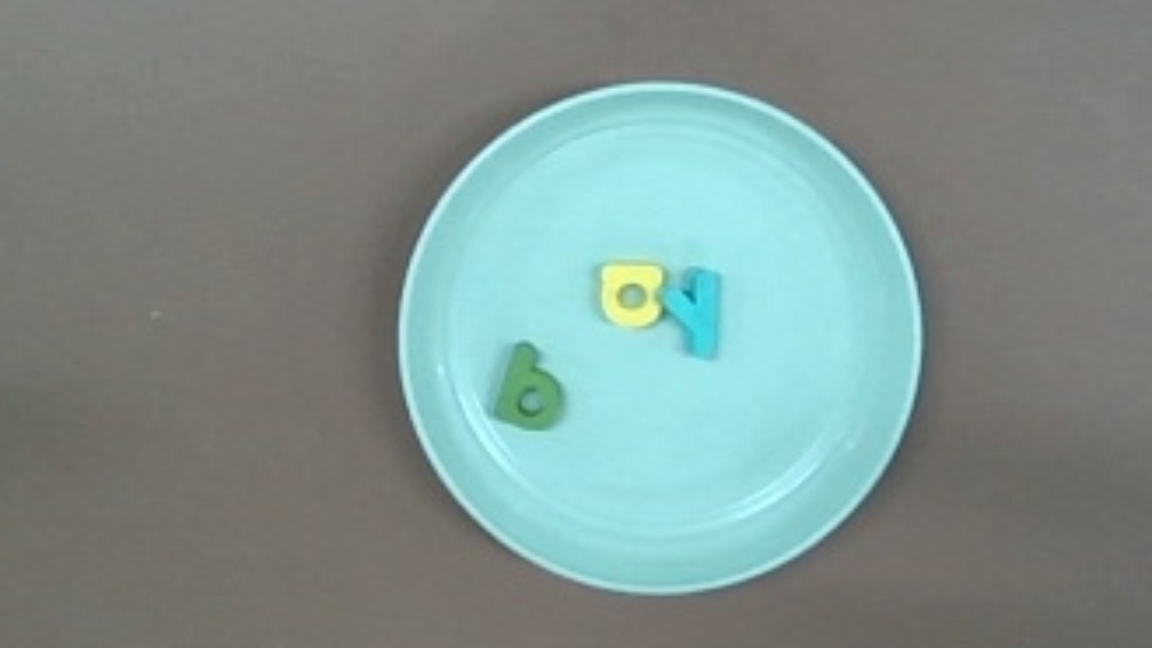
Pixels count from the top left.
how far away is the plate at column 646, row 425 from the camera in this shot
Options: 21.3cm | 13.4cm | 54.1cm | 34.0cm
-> 54.1cm
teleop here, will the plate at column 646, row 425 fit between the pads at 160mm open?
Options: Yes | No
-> No
